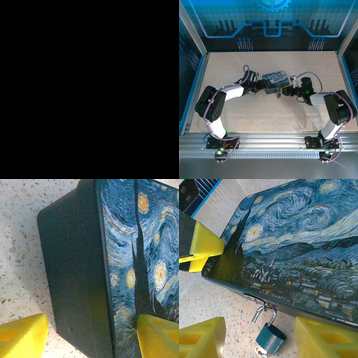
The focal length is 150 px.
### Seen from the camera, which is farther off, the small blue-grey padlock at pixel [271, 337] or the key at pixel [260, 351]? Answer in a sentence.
Seen from the camera, of the small blue-grey padlock at pixel [271, 337] and the key at pixel [260, 351] the further one is the key.

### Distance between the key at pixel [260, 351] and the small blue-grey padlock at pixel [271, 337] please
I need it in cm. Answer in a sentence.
The distance from the key at pixel [260, 351] to the small blue-grey padlock at pixel [271, 337] is 4 cm.

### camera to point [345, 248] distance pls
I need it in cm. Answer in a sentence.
Point [345, 248] is at a depth of 9 cm.

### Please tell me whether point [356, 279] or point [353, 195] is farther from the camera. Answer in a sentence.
Comparing point [356, 279] with point [353, 195], the object at greater depth is point [353, 195].

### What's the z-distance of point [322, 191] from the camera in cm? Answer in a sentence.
Point [322, 191] has a depth from the camera of 12 cm.

